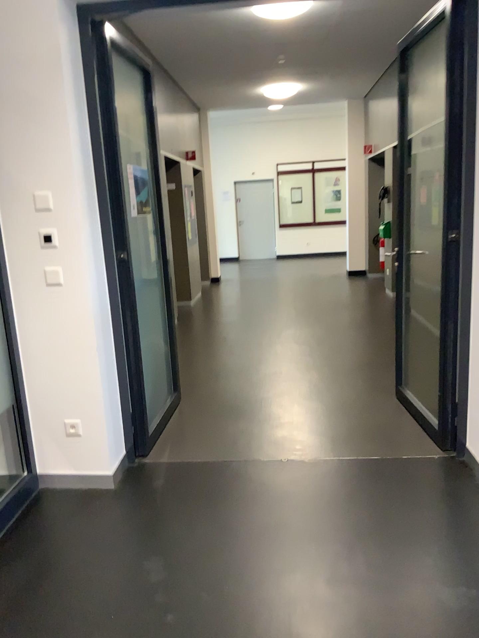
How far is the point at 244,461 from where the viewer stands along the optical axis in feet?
10.0

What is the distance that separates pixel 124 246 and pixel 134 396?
858mm

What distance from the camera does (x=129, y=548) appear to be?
232 centimetres

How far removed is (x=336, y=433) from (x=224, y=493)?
0.93m

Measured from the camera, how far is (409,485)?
2.67m

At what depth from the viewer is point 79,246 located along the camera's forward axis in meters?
2.59

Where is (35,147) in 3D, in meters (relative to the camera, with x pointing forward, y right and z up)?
(2.51, -0.97, 0.80)

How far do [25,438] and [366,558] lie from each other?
1826 millimetres

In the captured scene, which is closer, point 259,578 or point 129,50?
point 259,578

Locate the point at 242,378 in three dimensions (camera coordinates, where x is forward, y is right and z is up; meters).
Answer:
(4.46, 0.01, -0.52)

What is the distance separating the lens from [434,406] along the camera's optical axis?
325cm

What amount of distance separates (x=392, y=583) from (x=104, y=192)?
2.24 metres

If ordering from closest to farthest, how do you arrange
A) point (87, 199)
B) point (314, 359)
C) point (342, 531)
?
point (342, 531), point (87, 199), point (314, 359)

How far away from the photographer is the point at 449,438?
2975 millimetres

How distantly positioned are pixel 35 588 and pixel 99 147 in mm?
2052

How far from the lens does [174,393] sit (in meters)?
4.05

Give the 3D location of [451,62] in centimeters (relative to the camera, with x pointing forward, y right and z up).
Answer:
(264, 105, 127)

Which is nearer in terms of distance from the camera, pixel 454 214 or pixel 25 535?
pixel 25 535

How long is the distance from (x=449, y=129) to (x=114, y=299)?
6.40 feet

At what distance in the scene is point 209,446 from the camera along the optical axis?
3275 millimetres

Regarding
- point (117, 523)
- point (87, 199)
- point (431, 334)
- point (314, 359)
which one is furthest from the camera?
point (314, 359)

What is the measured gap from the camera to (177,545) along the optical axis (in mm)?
2312

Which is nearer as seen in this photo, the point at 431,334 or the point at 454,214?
the point at 454,214
